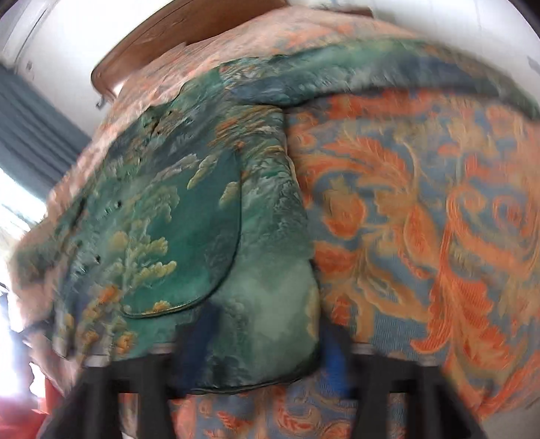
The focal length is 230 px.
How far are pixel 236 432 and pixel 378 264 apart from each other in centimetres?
13.7

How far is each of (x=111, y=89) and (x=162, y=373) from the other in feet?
7.85

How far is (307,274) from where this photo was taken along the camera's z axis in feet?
0.33

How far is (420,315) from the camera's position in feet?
0.29

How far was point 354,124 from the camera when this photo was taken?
0.21 m

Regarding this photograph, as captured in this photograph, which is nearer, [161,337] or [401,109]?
[161,337]

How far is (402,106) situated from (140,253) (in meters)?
0.30

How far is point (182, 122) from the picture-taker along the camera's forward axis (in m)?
0.33

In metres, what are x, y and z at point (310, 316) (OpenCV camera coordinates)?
(0.018, 0.040, 0.089)

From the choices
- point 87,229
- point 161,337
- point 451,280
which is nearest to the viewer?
point 451,280

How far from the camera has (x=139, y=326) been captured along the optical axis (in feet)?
0.44

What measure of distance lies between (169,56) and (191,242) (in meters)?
1.72

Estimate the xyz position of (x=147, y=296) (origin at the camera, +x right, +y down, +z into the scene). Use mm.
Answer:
(-92, 57, 146)

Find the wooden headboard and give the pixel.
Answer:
[192, 27]

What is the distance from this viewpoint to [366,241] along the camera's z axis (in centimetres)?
14.4

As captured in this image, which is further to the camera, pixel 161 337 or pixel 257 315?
pixel 161 337

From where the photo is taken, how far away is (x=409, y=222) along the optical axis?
0.14m

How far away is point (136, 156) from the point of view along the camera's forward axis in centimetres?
38.8
